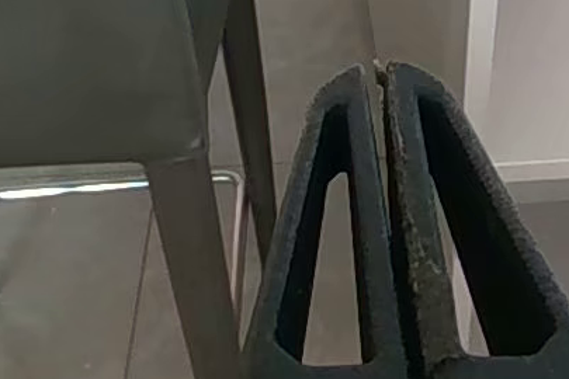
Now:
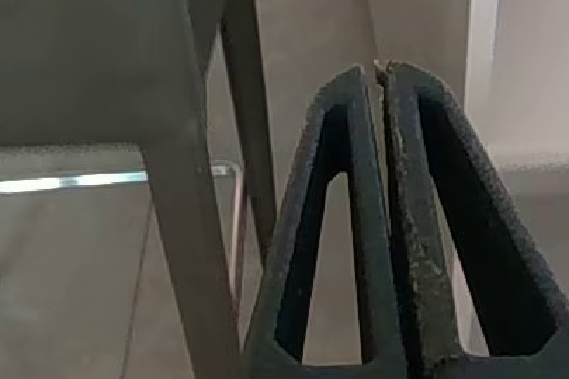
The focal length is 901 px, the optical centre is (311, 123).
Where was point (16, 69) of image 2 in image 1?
[20, 88]
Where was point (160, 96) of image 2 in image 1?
[163, 114]
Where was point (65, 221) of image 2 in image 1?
[67, 225]
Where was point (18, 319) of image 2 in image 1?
[21, 325]
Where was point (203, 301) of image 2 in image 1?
[204, 313]
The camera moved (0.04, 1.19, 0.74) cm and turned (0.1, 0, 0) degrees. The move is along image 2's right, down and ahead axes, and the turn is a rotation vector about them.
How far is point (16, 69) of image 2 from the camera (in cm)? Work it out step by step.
Match in image 1: (20, 88)
Lens distortion: small
Without the rotation = (20, 88) rotated by (-0.1, 0, 0) degrees = (20, 90)
Parallax in y = 90 - 69 = 21 px
Pixels from centre = 90 - 123 = -33 px
Depth = (focal length * move down - pixels from centre * move ahead) / parallax = (901 * 1.19 - (-33) * 0.74) / 21 = (1072.19 - (-24.42)) / 21 = 1096.61 / 21 = 52.2 cm
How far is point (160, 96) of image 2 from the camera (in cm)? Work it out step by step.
Match in image 1: (163, 114)
Lens distortion: small
Without the rotation = (163, 114) rotated by (-0.1, 0, 0) degrees = (163, 116)
Parallax in y = 116 - 96 = 20 px
Pixels from centre = 116 - 123 = -7 px
Depth = (focal length * move down - pixels from centre * move ahead) / parallax = (901 * 1.19 - (-7) * 0.74) / 20 = (1072.19 - (-5.18)) / 20 = 1077.37 / 20 = 53.9 cm
